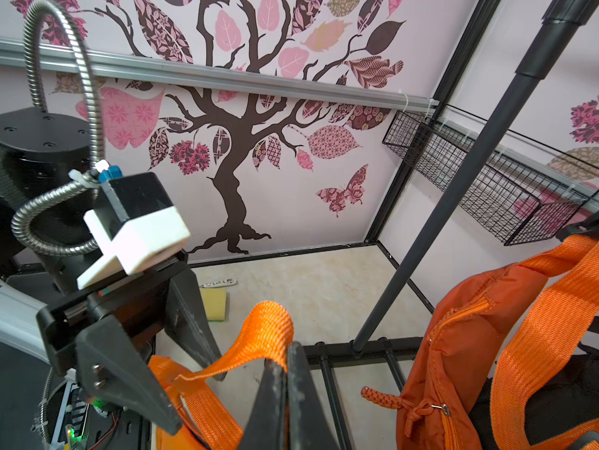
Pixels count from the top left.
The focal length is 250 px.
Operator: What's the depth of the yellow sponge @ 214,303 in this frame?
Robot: About 58.6 centimeters
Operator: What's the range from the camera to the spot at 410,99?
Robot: About 62.9 centimeters
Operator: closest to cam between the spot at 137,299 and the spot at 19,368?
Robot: The spot at 137,299
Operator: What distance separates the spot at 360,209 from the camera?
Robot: About 86.0 centimeters
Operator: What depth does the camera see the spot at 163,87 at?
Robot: About 45.8 centimeters
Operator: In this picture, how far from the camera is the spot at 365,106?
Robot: About 62.7 centimeters
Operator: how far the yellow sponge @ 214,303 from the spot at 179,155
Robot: About 32.7 centimeters
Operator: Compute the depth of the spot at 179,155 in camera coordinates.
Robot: About 54.5 centimeters
